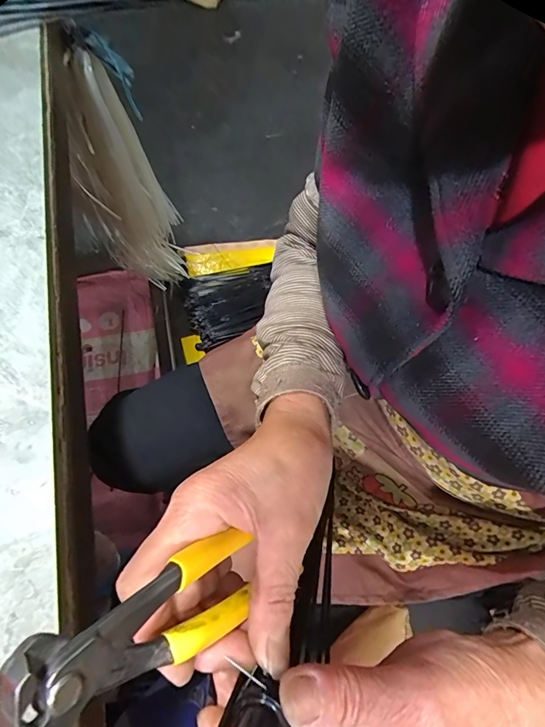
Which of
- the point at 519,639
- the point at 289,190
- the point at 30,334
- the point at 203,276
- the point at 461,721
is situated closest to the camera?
the point at 461,721

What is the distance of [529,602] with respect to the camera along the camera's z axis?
0.24 meters

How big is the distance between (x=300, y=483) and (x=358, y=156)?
0.600ft

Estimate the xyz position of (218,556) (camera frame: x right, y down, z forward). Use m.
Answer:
(-0.024, 0.087, 0.181)

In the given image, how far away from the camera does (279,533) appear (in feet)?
0.64

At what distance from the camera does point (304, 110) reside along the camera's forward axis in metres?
1.74

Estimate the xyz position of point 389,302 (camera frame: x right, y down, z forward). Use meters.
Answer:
(0.071, -0.037, 0.243)

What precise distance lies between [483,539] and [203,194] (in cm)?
136.6

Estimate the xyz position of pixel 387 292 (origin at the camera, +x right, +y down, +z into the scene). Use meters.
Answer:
(0.070, -0.043, 0.245)

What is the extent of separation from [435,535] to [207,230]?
1214 millimetres

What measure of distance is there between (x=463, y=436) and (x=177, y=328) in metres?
1.21

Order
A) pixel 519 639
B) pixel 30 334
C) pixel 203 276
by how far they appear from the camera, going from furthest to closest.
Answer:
pixel 203 276 > pixel 30 334 > pixel 519 639

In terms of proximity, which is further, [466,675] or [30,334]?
[30,334]

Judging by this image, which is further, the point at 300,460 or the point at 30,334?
the point at 30,334

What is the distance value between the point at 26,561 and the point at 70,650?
178 mm

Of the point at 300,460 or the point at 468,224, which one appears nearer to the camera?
the point at 468,224

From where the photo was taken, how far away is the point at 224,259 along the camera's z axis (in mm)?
1239

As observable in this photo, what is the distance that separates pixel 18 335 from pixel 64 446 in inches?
4.06

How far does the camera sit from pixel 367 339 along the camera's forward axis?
0.26 metres

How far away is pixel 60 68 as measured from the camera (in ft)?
1.86

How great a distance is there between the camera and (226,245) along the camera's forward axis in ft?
4.10

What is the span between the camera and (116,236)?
0.92 meters

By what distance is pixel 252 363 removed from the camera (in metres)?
0.47
